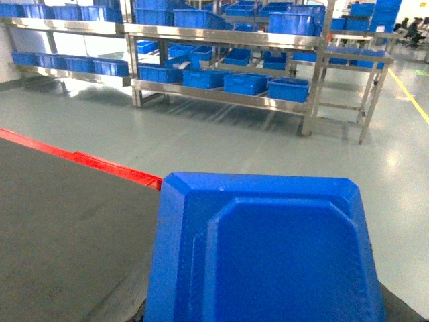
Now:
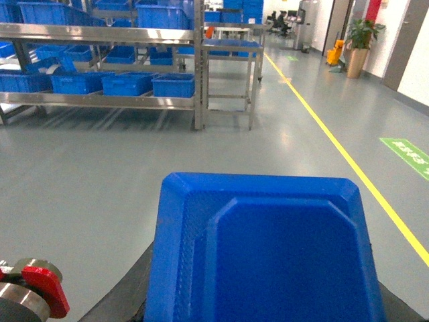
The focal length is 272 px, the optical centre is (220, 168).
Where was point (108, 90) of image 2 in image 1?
[228, 88]
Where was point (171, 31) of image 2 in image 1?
[297, 36]
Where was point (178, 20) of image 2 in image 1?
[306, 26]
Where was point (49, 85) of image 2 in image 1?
[181, 78]
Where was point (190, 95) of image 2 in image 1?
[303, 100]
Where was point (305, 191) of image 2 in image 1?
on the gripper
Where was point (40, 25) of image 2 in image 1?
[185, 27]
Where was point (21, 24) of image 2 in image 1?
[172, 27]
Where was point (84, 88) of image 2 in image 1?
[207, 84]
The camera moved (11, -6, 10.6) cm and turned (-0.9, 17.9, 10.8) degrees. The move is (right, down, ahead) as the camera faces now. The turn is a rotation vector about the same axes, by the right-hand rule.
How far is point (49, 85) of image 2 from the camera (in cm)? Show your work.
Match in image 1: (181, 78)
Lens distortion: small
Corrected for the turn = (181, 78) rotated by (0.9, -17.9, -10.8) degrees = (67, 81)
Shift in x = 67 - 49 = 18 px
Pixels from centre = 67 - 220 = -153 px
Depth = (focal length * move right - pixels from centre * move ahead) / shift = (272 * 11 - (-153) * 10.6) / 18 = (2992 - (-1621.8)) / 18 = 4613.8 / 18 = 256.3 cm
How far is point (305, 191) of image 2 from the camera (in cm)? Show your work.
Match in image 1: it moves with the camera, so can't triangulate
Depth: about 6.4 cm
